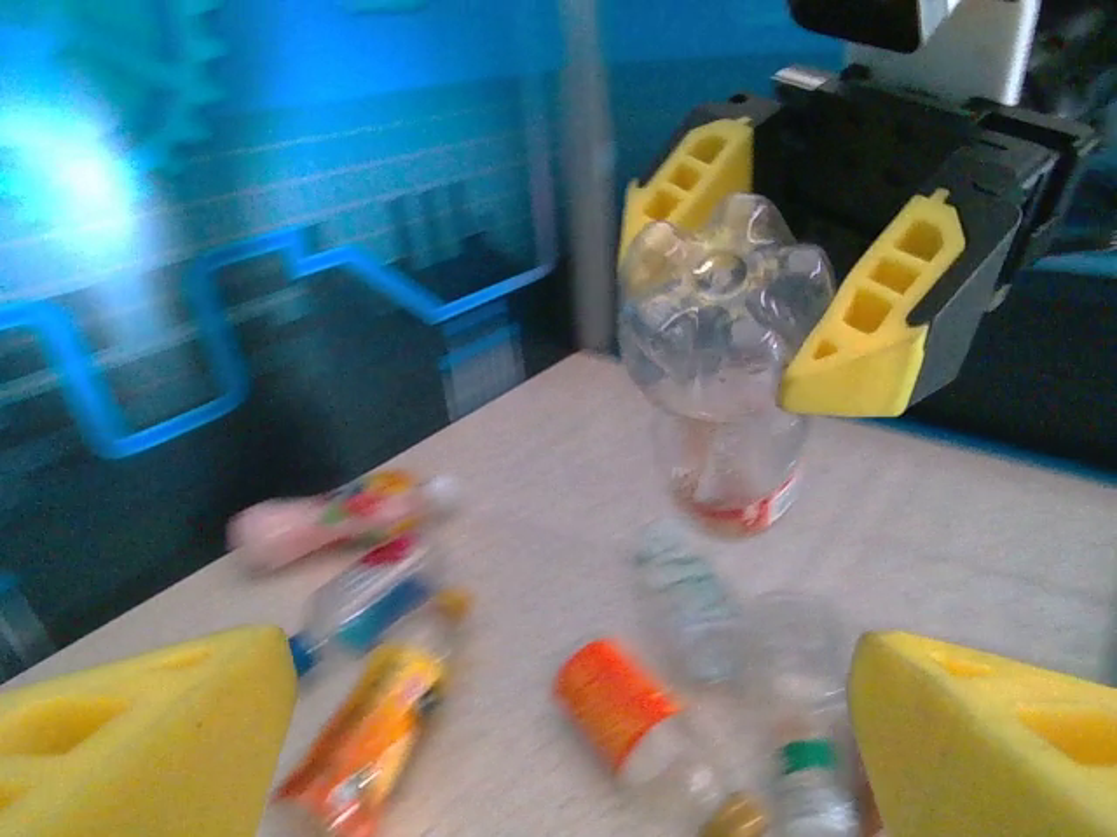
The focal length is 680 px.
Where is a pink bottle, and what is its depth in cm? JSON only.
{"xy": [381, 504], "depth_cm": 65.7}
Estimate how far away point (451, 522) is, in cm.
71.4
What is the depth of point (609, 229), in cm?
97.9
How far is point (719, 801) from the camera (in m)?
0.430
